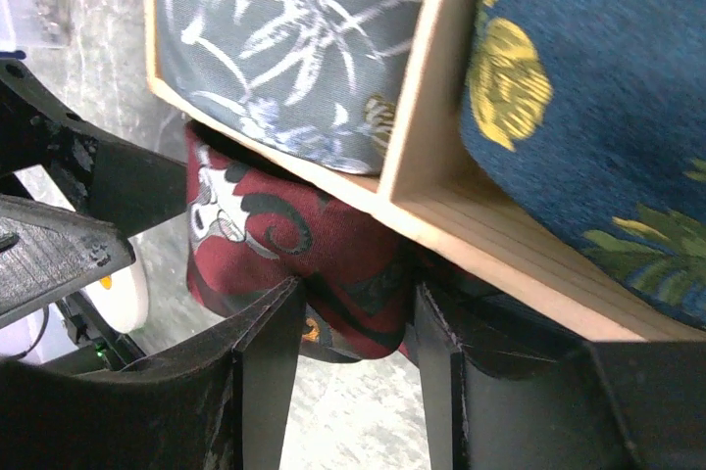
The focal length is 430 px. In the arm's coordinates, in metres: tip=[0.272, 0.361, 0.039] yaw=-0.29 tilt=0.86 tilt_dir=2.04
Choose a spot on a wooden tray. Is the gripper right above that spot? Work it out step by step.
Wooden tray: at (433, 198)
Where the gripper would land: (360, 286)
Error right in the image ≈ 0.035 m
Error up in the image ≈ 0.037 m
Image right, in the arm's axes = (cos(yaw), sin(yaw)) = (cos(-0.29), sin(-0.29)) = (0.958, -0.286)
Image up, in the arm's axes = (-sin(yaw), cos(yaw)) = (0.286, 0.958)
Move = error right × image right + error up × image up = 0.035 × (0.958, -0.286) + 0.037 × (0.286, 0.958) = (0.044, 0.025) m
Target = tip + move = (0.272, 0.361) + (0.044, 0.025) = (0.316, 0.386) m
Distance to move = √(0.044² + 0.025²) = 0.051 m
Lined up (within 0.02 m)? 0.051 ≥ 0.02, so no
